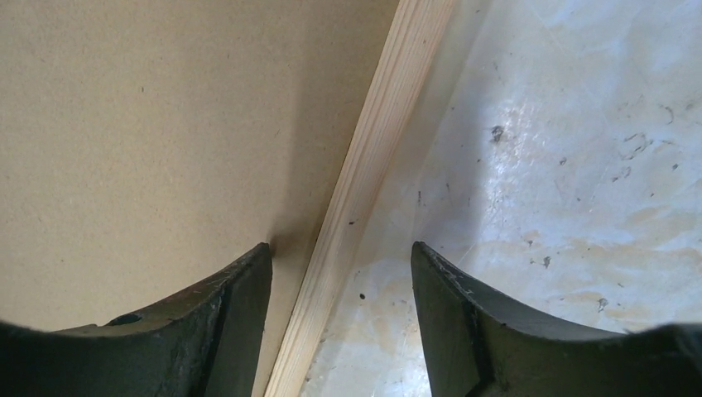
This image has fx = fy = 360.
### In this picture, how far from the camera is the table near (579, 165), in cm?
About 12.7 centimeters.

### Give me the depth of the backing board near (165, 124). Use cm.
About 15.0 centimeters.

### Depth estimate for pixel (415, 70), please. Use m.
About 0.125 meters.

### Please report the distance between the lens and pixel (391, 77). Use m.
About 0.127 meters.

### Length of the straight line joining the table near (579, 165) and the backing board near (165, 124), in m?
About 0.163 meters.

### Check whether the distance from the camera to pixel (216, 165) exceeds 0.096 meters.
Yep.

